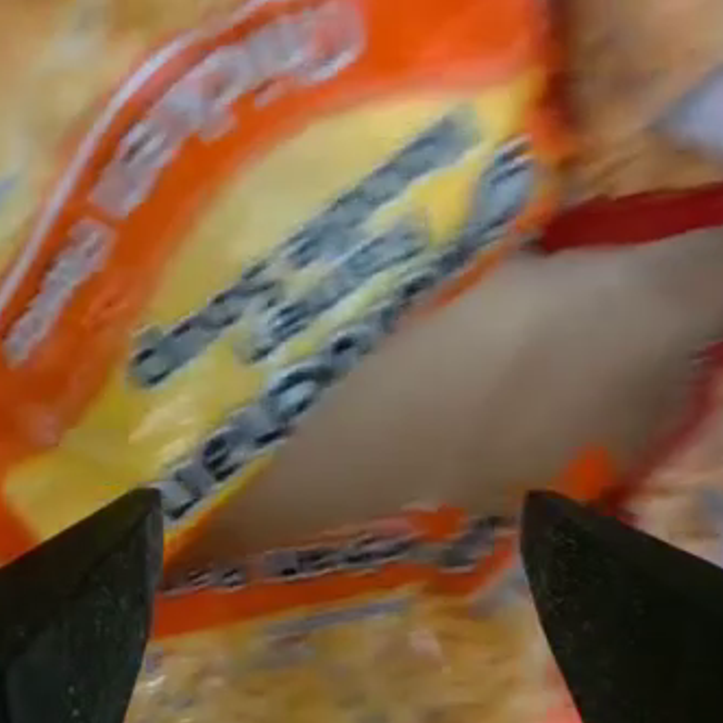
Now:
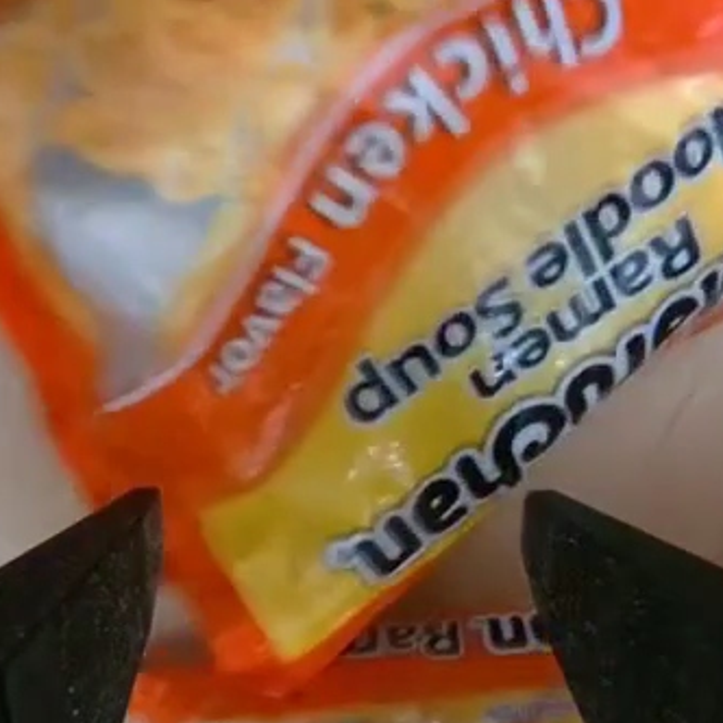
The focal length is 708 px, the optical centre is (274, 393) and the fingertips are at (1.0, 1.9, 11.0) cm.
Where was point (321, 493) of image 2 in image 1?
[115, 450]
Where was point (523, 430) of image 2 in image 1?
[293, 388]
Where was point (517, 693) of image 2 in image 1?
[293, 614]
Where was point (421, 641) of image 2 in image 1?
[214, 577]
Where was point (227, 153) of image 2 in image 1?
[8, 142]
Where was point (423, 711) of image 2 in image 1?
[214, 637]
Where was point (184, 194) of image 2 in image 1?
out of view
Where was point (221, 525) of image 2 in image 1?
[20, 484]
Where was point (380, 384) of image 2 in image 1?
[161, 352]
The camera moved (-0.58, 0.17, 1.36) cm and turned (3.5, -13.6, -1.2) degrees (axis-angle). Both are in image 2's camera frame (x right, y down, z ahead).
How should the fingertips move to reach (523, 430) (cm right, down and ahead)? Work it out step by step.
In image 1: (293, 388)
Lens distortion: small
With the camera's turn undone = (293, 388) rotated by (-3.5, 13.6, 1.2) degrees = (465, 434)
Shift in x = 465 - 523 = -58 px
Pixels from centre = 465 - 274 = 191 px
Depth = (focal length · move right - pixels from centre · move ahead) / shift = (708 · (-0.58) - 191 · 1.36) / (-58) = (-410.64 - 259.76) / (-58) = -670.4 / (-58) = 11.6 cm
Right of the camera = (x - centre x) · depth / focal length = (523 - 274) · 11.6 / 708 = 4.1 cm
Down from the camera = (y - centre y) · depth / focal length = (430 - 393) · 11.6 / 708 = 0.6 cm
Offset = (right, down, depth) - fingertips = (4.1, 0.6, 11.6) - (1.0, 1.9, 11.0) = (3.1, -1.3, 0.6) cm
Between the fingers? maybe
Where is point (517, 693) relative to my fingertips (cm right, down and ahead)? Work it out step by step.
In image 1: (293, 614)
Lens distortion: small
With the camera's turn undone = (293, 614) rotated by (-3.5, 13.6, 1.2) degrees = (462, 674)
Shift in x = 462 - 517 = -55 px
Pixels from centre = 462 - 274 = 188 px
Depth = (focal length · move right - pixels from centre · move ahead) / shift = (708 · (-0.58) - 188 · 1.36) / (-55) = (-410.64 - 255.68) / (-55) = -666.32 / (-55) = 12.1 cm
Right of the camera = (x - centre x) · depth / focal length = (517 - 274) · 12.1 / 708 = 4.2 cm
Down from the camera = (y - centre y) · depth / focal length = (693 - 393) · 12.1 / 708 = 5.1 cm
Offset = (right, down, depth) - fingertips = (4.2, 5.1, 12.1) - (1.0, 1.9, 11.0) = (3.2, 3.2, 1.1) cm
Between the fingers? no
